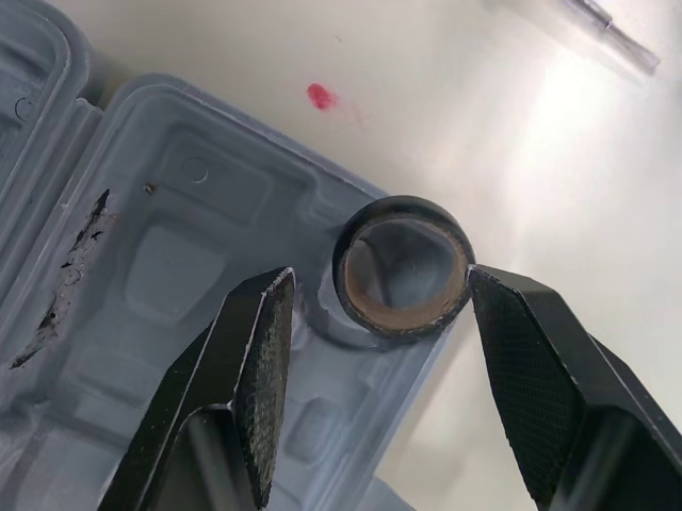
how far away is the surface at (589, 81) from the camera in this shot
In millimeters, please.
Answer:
128 millimeters
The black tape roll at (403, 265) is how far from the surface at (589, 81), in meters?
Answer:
0.084 meters
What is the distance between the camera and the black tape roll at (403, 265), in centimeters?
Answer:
11.2 centimeters
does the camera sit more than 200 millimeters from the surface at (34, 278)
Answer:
No
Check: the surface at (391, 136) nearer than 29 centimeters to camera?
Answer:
Yes
